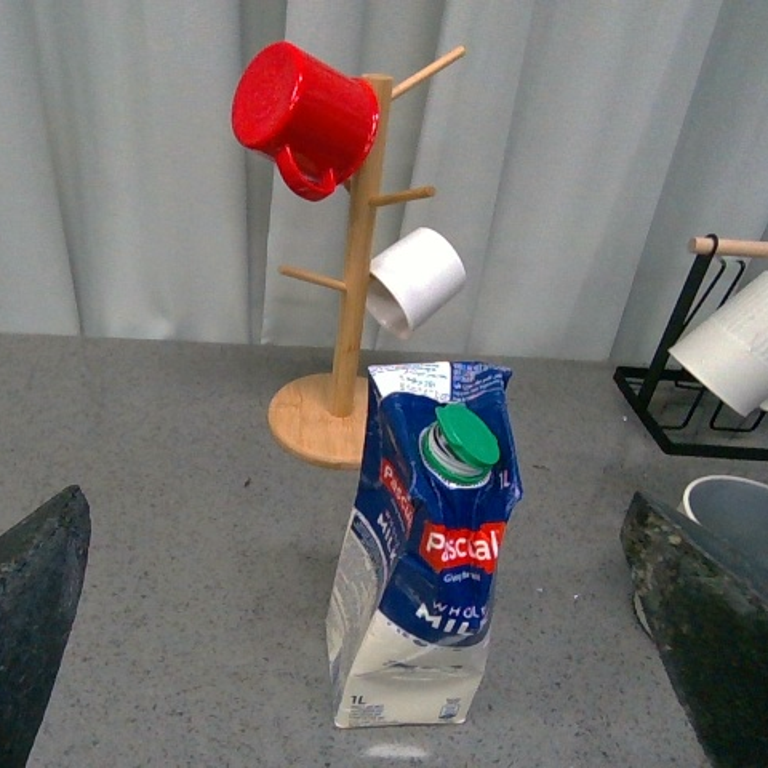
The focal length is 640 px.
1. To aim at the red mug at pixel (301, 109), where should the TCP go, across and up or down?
0.004 metres left, 0.024 metres up
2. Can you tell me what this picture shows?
A carton stands on a speckled gray surface between two dark gripper fingers, with mugs hanging on racks behind it and a pale curtain in the background.
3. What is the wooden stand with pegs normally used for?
Hanging mugs
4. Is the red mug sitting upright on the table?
No, the red mug is hanging tilted on the wooden stand.
